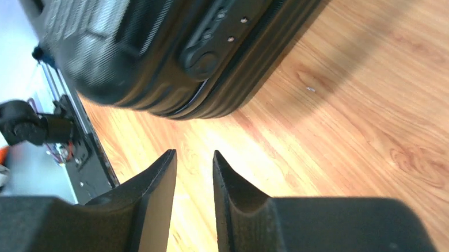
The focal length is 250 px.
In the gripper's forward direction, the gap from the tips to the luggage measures 6.6 cm.
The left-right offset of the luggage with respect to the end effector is 1.9 cm left.
